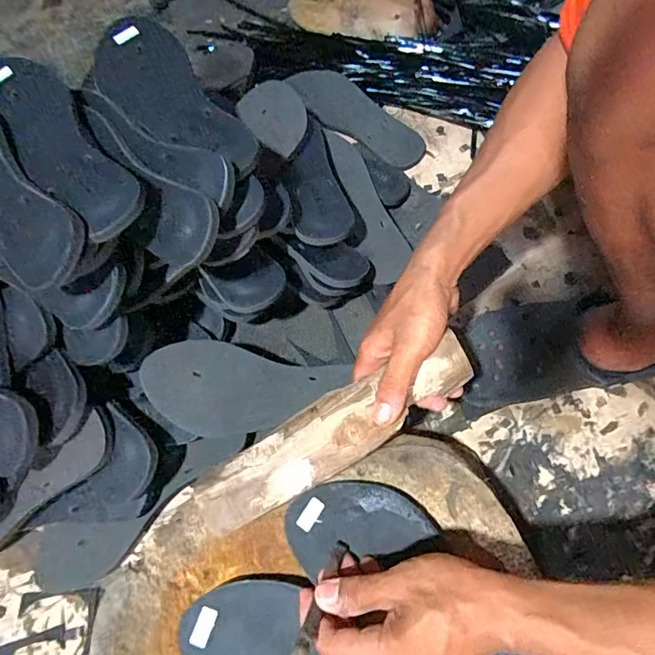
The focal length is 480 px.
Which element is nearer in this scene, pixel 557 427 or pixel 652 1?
pixel 652 1

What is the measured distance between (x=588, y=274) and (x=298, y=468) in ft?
1.371

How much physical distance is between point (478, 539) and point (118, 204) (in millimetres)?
409

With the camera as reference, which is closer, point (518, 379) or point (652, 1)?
point (652, 1)

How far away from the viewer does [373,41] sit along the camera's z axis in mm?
708

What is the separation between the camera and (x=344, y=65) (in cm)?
68.1

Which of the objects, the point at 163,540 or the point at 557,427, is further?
the point at 557,427

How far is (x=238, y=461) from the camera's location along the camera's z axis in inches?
16.07

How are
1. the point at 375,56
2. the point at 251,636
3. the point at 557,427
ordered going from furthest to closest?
the point at 375,56
the point at 557,427
the point at 251,636

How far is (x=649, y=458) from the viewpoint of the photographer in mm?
475

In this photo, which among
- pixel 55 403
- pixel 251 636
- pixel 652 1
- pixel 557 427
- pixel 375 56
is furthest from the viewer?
pixel 375 56

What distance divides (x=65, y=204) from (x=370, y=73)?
1.609 ft

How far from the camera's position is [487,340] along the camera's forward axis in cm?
51.1

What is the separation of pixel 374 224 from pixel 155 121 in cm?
25.6

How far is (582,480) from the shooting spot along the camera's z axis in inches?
18.93

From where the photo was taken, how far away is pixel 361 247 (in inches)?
21.93

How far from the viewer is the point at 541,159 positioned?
0.350m

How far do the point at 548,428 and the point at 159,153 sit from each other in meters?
0.475

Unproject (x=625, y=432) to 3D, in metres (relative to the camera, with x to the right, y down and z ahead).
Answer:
(0.322, 0.112, 0.489)

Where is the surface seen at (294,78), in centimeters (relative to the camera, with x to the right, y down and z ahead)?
(-4.5, -35.6, 65.8)

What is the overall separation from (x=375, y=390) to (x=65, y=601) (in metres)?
0.363

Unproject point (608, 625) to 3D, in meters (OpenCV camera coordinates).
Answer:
(0.166, 0.174, 0.277)

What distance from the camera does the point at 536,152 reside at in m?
0.349
